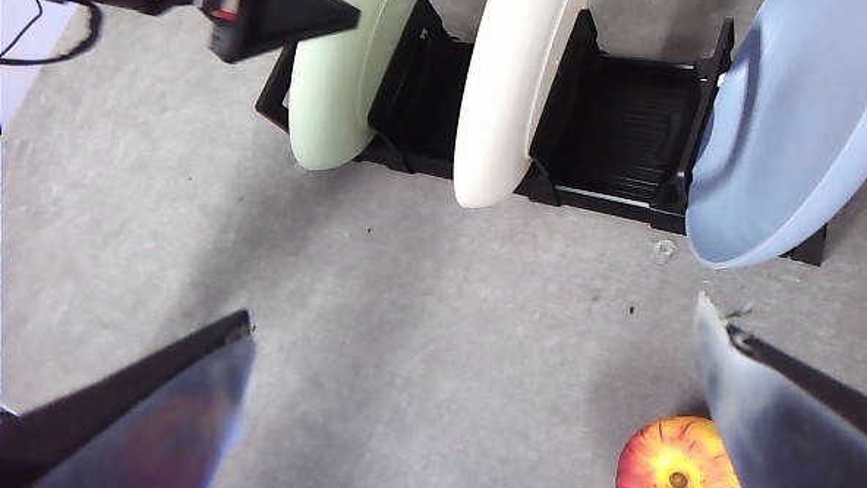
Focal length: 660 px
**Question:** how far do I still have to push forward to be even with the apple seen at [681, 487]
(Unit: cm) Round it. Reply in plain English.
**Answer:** About 13 centimeters.

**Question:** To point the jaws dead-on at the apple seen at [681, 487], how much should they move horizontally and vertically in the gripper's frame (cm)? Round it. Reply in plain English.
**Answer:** Correction is 10 centimeters to the right and 17 centimeters down.

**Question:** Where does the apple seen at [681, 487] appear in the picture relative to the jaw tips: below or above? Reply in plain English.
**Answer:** In the picture, the apple seen at [681, 487] is below the jaw tips.

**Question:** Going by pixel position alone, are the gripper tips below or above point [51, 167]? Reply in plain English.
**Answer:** The gripper tips appear below point [51, 167] in the camera image.

